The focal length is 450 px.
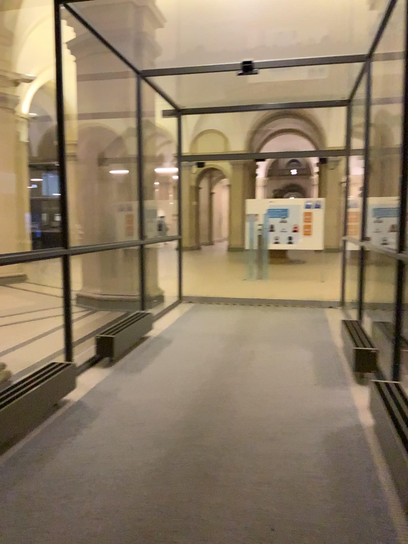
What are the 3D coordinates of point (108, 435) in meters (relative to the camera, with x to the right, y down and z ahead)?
(-0.61, 1.09, 2.92)

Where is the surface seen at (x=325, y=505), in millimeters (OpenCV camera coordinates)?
(593, 1166, 2205)

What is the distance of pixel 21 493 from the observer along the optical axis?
2.30 meters

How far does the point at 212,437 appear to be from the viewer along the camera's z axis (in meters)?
2.88

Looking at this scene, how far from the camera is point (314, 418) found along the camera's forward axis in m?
3.16

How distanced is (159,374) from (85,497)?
1853 mm

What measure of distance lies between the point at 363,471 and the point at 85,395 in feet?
6.96

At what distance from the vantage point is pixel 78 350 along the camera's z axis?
4637mm

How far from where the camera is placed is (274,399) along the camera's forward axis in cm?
350

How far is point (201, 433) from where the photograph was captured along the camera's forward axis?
2.94m

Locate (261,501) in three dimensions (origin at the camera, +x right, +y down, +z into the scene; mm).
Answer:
(287, 1161, 2234)

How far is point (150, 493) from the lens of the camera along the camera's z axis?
230cm

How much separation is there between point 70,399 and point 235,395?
1.29 meters

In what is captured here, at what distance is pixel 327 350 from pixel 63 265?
2.75 meters

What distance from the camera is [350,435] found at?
9.50 ft

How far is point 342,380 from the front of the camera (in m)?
3.85
